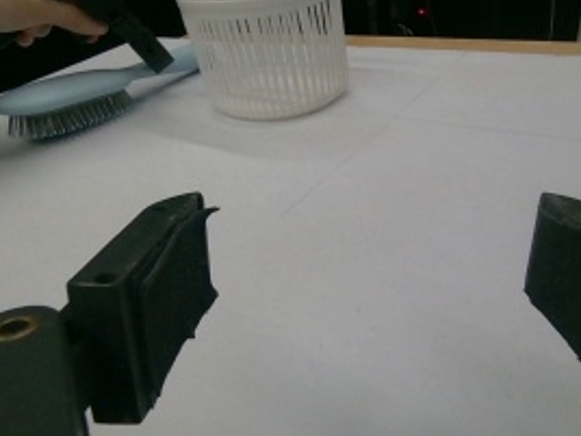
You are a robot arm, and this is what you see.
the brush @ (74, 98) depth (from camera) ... 0.42 metres
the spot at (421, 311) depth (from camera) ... 0.19 metres
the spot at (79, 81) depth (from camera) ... 0.43 metres
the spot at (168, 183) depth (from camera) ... 0.33 metres
